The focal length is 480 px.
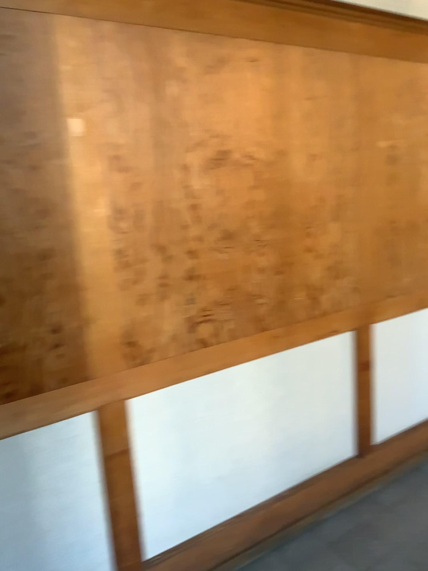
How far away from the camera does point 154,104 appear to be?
1.56 meters

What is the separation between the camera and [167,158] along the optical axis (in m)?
1.61

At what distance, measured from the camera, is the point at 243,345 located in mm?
1893

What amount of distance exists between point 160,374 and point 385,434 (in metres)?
1.47

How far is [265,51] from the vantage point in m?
1.78

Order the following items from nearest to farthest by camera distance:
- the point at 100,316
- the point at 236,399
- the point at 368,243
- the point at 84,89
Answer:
the point at 84,89, the point at 100,316, the point at 236,399, the point at 368,243

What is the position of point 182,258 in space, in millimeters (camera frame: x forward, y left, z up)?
(1695, 108, 73)

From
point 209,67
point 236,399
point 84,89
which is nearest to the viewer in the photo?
point 84,89

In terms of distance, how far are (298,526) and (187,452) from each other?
75 centimetres

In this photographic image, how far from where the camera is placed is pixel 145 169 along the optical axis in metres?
1.57

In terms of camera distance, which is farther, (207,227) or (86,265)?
(207,227)

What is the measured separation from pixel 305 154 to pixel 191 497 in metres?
1.45

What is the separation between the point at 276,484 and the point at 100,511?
83cm

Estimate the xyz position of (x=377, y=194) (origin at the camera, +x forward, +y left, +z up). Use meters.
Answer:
(2.22, -0.77, 0.40)

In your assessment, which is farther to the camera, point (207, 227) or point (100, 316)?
point (207, 227)

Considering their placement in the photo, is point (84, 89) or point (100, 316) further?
point (100, 316)

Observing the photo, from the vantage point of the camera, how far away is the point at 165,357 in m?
1.71

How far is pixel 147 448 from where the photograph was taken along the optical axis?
1743mm

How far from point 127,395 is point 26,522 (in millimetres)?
499

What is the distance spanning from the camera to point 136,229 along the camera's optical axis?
158 centimetres

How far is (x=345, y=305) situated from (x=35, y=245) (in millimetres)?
1402

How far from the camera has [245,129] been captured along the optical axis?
5.82 ft

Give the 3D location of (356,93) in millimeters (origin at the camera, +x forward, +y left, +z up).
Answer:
(2074, -627, 810)
